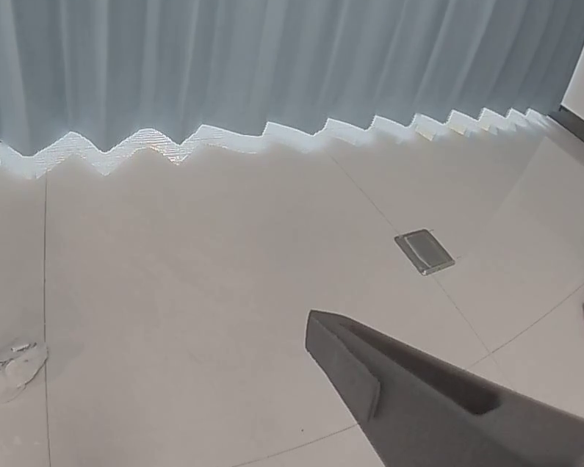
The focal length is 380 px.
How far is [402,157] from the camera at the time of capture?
1145 millimetres

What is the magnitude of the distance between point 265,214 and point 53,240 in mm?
452

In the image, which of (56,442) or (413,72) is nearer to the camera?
(56,442)

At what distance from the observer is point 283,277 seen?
75.2 centimetres

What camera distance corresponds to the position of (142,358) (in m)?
0.569

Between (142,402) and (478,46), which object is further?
(478,46)

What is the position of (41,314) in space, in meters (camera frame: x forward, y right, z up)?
(0.549, -0.400, -0.157)

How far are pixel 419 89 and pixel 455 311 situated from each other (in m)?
0.704

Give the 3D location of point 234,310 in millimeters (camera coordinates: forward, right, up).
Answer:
(679, -94, -135)

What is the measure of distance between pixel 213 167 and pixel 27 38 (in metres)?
0.533

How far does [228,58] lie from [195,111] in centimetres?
16.1

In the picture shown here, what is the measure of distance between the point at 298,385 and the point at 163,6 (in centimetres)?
77.7

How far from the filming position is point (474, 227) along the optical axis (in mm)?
997

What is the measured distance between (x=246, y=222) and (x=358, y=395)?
738 mm

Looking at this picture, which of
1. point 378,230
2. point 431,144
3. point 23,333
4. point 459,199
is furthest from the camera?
point 431,144

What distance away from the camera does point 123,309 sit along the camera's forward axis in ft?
2.006

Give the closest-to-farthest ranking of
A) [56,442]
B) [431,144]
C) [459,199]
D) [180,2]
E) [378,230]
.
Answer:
1. [56,442]
2. [180,2]
3. [378,230]
4. [459,199]
5. [431,144]

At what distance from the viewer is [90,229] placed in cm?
69.4

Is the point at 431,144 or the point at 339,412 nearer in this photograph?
the point at 339,412

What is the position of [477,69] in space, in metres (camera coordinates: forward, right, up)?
(1.243, 0.663, 0.503)

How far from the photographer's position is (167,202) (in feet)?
2.638

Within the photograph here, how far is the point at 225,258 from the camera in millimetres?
747

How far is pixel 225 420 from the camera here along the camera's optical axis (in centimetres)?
55.1
